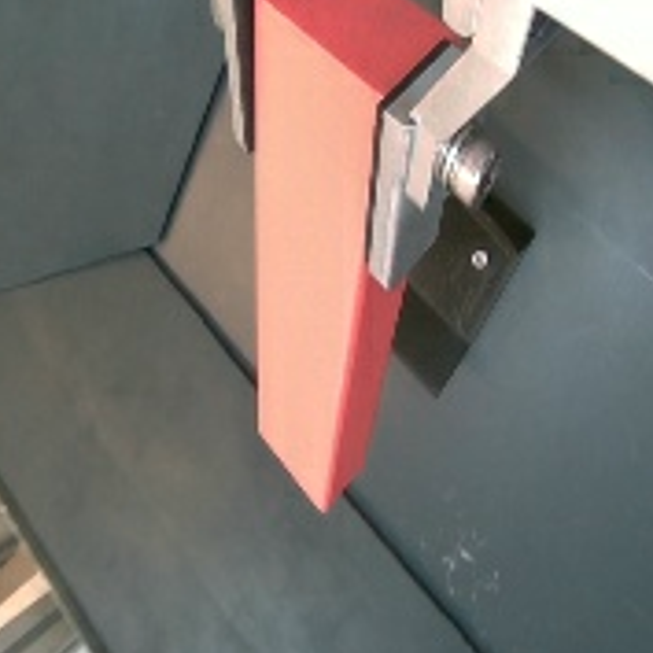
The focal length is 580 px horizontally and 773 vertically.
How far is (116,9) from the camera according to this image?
1.481 feet

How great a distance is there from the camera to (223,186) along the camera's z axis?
0.52 metres

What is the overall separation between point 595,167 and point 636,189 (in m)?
0.03

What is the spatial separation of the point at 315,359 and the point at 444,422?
0.30m

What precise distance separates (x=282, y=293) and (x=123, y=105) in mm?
382

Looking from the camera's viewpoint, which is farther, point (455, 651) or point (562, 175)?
point (455, 651)

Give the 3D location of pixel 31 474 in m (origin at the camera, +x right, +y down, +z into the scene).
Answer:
(-0.258, 0.097, 0.495)

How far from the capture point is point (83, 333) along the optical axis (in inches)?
21.15

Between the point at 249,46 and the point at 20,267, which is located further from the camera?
the point at 20,267

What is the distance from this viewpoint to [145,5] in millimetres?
454

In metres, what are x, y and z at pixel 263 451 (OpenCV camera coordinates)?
(-0.055, 0.082, 0.508)

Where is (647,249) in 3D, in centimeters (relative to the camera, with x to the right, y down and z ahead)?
(20.6, -3.8, 37.5)

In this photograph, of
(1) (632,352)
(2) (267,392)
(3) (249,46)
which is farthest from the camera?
(1) (632,352)

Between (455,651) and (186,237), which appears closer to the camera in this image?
(455,651)

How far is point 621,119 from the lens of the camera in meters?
0.37

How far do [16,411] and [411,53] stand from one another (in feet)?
1.66

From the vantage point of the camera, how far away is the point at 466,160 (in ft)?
0.34

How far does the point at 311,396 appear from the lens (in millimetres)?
191

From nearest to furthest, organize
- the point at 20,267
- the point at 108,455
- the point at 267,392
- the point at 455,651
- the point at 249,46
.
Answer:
the point at 249,46, the point at 267,392, the point at 455,651, the point at 108,455, the point at 20,267

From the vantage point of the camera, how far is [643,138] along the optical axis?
14.40 inches

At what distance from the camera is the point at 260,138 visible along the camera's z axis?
0.473 ft

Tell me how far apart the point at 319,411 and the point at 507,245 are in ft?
0.66

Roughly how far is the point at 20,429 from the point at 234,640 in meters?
0.24
